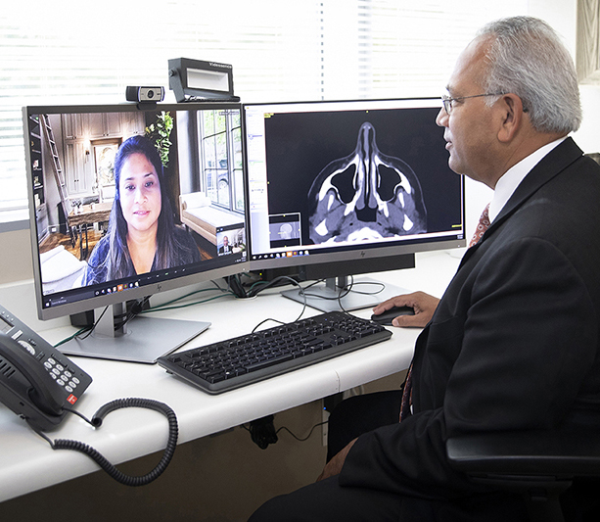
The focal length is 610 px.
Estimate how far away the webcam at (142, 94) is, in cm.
139.3
